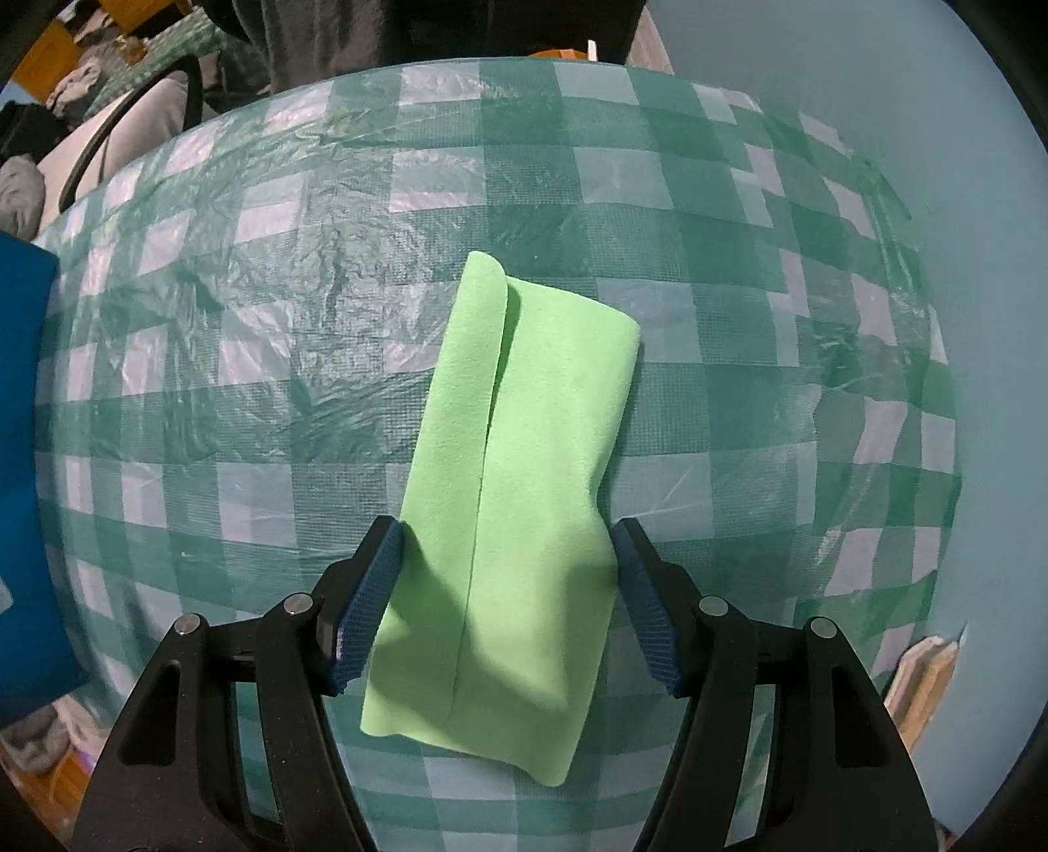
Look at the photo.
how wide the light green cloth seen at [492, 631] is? 6.2 centimetres
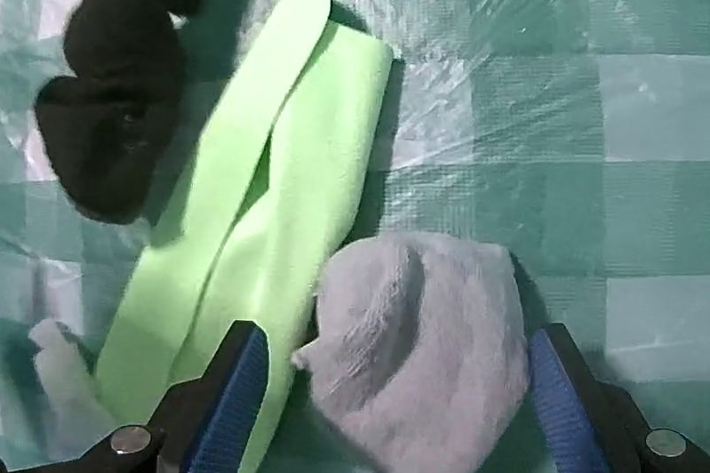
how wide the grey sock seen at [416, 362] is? 4.6 centimetres
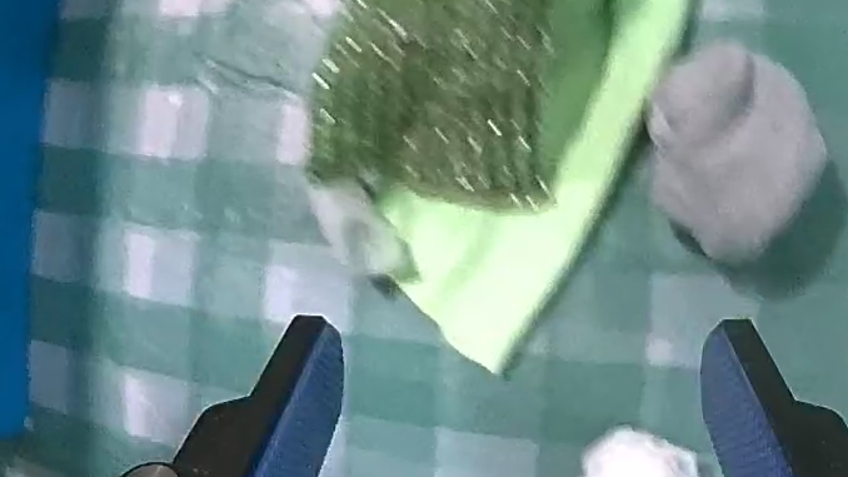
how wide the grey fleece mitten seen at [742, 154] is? 5.6 centimetres
